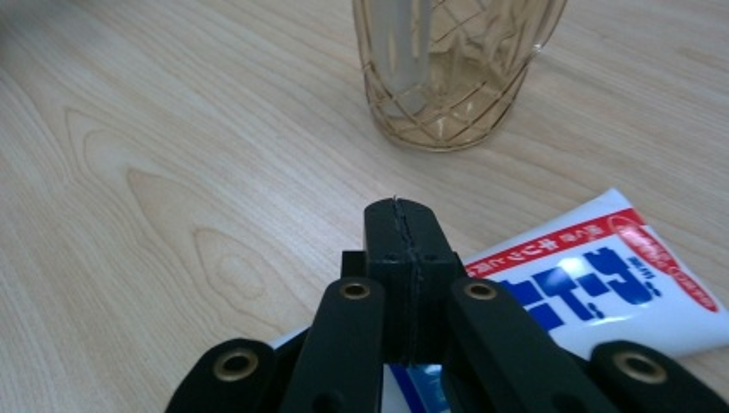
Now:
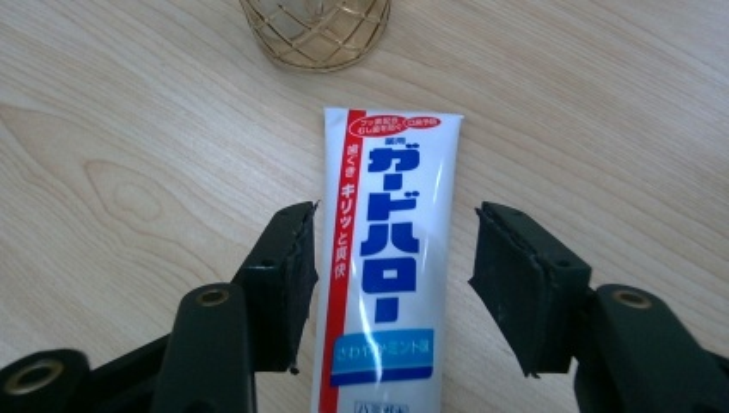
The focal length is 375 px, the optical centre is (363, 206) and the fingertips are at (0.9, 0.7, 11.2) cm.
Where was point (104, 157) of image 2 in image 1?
[213, 226]
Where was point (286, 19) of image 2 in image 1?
[416, 98]
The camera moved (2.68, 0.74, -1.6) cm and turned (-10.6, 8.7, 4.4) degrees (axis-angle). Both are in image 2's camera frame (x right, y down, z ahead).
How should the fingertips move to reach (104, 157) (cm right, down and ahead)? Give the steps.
In image 1: (213, 226)
Lens distortion: small
Without the rotation = (213, 226) rotated by (10.6, -8.7, -4.4) degrees = (141, 170)
Shift in x = 141 - 104 = 37 px
Pixels from centre = 141 - 363 = -222 px
Depth = (focal length * move right - pixels from centre * move ahead) / shift = (375 * 2.68 - (-222) * (-1.6)) / 37 = (1005 - 355.2) / 37 = 649.8 / 37 = 17.6 cm
Right of the camera ~ -12.3 cm
Down from the camera ~ -2.3 cm
Offset = (right, down, depth) - fingertips = (-12.3, -2.3, 17.6) - (0.9, 0.7, 11.2) = (-13.2, -3.0, 6.4) cm
Would closing now pinch that exact spot? no
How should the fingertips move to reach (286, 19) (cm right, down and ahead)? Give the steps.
In image 1: (416, 98)
Lens distortion: small
Without the rotation = (416, 98) rotated by (10.6, -8.7, -4.4) degrees = (349, 17)
Shift in x = 349 - 286 = 63 px
Pixels from centre = 349 - 363 = -14 px
Depth = (focal length * move right - pixels from centre * move ahead) / shift = (375 * 2.68 - (-14) * (-1.6)) / 63 = (1005 - 22.4) / 63 = 982.6 / 63 = 15.6 cm
Right of the camera = (x - centre x) * depth / focal length = (286 - 363) * 15.6 / 375 = -3.2 cm
Down from the camera = (y - centre y) * depth / focal length = (19 - 206) * 15.6 / 375 = -7.8 cm
Offset = (right, down, depth) - fingertips = (-3.2, -7.8, 15.6) - (0.9, 0.7, 11.2) = (-4.1, -8.5, 4.4) cm
Would closing now pinch that exact spot? no
